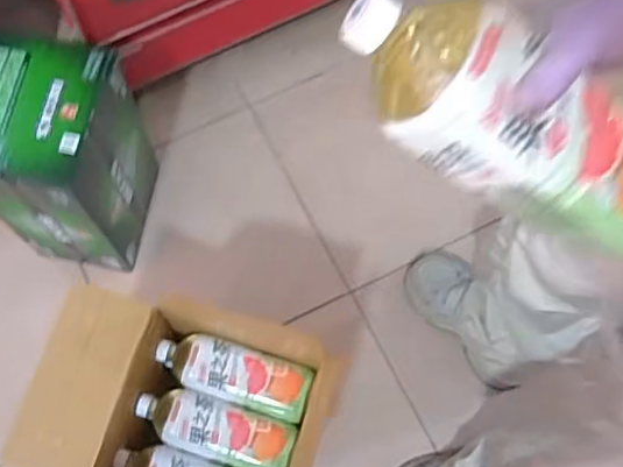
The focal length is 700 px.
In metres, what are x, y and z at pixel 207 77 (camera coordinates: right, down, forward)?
(-0.194, -0.287, 1.286)

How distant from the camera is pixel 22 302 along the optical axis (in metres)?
1.20

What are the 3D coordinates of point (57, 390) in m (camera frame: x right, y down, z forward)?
(-0.306, 0.189, 0.814)

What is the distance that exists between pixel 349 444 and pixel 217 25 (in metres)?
0.74

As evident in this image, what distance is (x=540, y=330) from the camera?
937 millimetres

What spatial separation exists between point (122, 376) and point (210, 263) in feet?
1.49

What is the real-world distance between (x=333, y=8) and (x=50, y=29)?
60.0 centimetres

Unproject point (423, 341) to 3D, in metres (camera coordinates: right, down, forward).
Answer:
(0.185, 0.183, 1.187)

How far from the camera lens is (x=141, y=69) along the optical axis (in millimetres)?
1177

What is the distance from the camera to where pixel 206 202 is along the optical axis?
130.0 cm

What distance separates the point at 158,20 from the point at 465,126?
87.0 centimetres

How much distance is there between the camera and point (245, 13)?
1221 mm

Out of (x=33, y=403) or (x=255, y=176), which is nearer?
(x=33, y=403)

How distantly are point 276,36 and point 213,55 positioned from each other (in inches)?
4.82

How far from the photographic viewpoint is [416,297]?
118.6 cm

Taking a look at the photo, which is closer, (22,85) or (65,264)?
(22,85)

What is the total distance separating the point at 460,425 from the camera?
1159 millimetres

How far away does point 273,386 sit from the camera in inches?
36.59

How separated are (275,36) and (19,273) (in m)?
0.63

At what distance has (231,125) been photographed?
1.30 meters

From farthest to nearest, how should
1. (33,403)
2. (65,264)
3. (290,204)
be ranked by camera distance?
1. (290,204)
2. (65,264)
3. (33,403)

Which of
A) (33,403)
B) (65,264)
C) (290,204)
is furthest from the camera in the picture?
(290,204)
